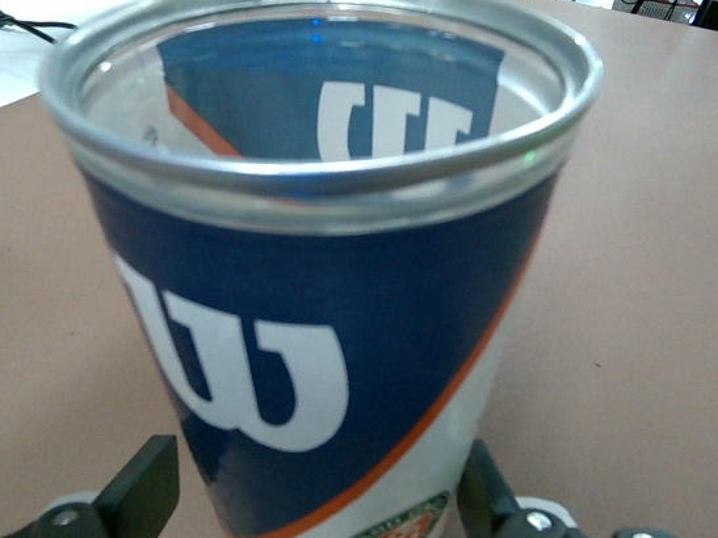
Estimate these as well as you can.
Give me the depth of pixel (x=525, y=54).
[A] 7.7 inches [B] 4.3 inches
[B]

distance from pixel (x=481, y=312) to pixel (x=478, y=58)?
[A] 4.9 inches [B] 2.6 inches [C] 1.3 inches
[B]

Tell me how far it is between pixel (x=460, y=335) and pixel (x=525, y=54).
[A] 2.5 inches [B] 4.3 inches
[A]

Between pixel (x=481, y=312) and pixel (x=478, y=58), which is nearer the lens?
[A] pixel (x=481, y=312) [B] pixel (x=478, y=58)
[A]

How much farther off is pixel (x=710, y=274) than pixel (x=460, y=335)?
[A] 7.8 inches [B] 11.6 inches
[B]

Okay, how far behind pixel (x=341, y=383) does pixel (x=530, y=497) sit?
[A] 8.8 inches [B] 5.6 inches
[B]

Pixel (x=341, y=383) is how far from pixel (x=710, y=274)?
[A] 8.6 inches [B] 15.7 inches
[B]

